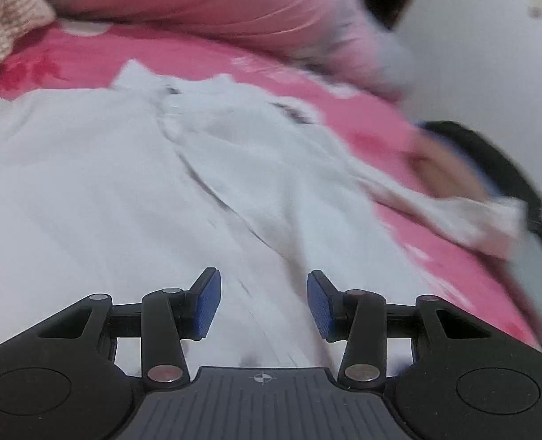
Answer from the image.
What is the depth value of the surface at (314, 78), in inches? ~29.8 in.
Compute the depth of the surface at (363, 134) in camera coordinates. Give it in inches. ~24.9 in.
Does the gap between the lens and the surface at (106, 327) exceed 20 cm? Nope.
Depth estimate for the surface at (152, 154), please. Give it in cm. ~29.0 cm.
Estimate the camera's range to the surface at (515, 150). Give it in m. ~1.207 m.
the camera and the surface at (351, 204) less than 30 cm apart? Nope.
